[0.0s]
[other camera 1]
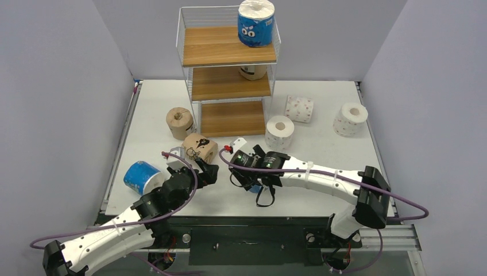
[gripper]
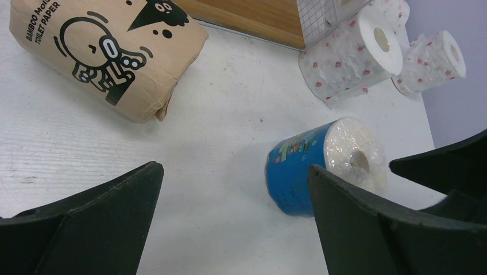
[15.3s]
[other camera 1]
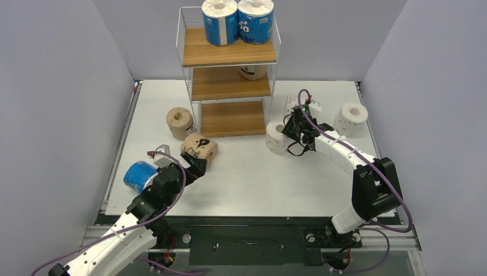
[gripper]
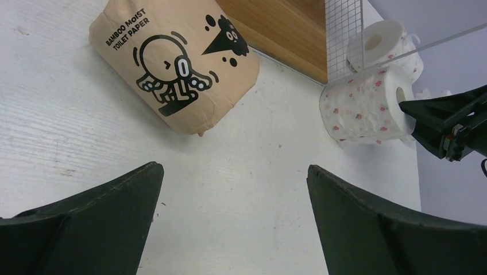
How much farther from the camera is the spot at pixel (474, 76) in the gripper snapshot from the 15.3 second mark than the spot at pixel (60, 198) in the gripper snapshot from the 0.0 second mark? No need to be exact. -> 49 cm.
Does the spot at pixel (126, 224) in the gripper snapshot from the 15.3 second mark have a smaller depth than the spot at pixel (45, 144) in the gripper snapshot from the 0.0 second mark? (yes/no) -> Yes.
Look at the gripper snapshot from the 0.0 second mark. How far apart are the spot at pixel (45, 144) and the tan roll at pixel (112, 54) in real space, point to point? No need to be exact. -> About 11 cm.
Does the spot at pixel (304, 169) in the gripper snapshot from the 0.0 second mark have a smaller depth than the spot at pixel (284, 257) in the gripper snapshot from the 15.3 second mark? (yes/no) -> Yes.
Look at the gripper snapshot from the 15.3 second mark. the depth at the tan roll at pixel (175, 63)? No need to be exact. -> About 18 cm.
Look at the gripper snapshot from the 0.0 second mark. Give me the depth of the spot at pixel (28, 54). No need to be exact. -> About 22 cm.
